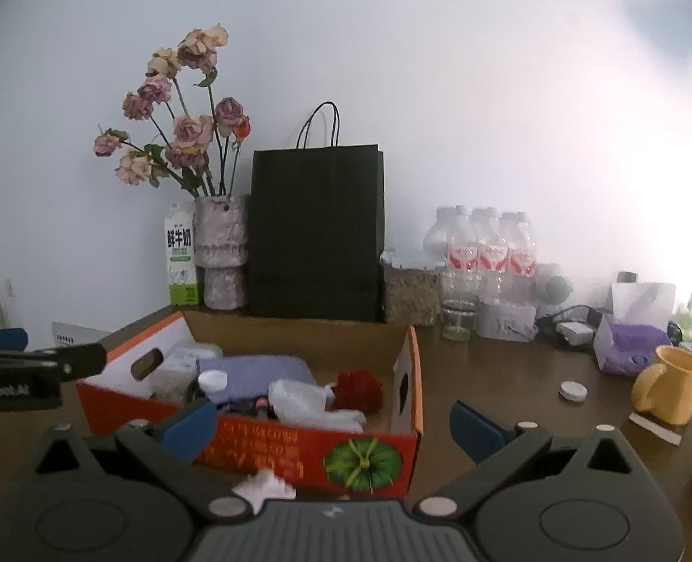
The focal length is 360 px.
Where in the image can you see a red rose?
(358, 388)

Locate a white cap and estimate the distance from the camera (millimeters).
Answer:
(573,392), 392 millimeters

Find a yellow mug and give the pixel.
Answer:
(669, 391)

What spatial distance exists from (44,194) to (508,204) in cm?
146.0

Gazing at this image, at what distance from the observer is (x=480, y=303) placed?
61.6cm

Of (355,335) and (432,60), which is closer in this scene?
(355,335)

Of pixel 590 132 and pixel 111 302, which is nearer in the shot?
pixel 590 132

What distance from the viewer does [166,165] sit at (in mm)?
692

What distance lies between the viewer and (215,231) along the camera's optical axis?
2.271 feet

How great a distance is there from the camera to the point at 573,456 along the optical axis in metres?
0.06

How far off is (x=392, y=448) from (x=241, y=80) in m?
0.82

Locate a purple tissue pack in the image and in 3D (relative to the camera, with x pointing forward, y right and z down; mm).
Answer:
[630,350], at (435, 460, 96)

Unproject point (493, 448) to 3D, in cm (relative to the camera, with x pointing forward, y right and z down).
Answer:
(9.1, 4.4, 4.8)

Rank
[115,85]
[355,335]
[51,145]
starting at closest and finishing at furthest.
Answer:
1. [355,335]
2. [115,85]
3. [51,145]

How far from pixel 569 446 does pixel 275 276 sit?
648mm

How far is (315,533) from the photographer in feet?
0.15

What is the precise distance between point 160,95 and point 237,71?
0.26 meters

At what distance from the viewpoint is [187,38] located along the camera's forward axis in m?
0.43

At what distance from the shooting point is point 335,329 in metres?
0.46

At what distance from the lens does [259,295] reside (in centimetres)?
70.3

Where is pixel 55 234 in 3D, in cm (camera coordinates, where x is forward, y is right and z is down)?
(96.0, -102.5, -19.9)
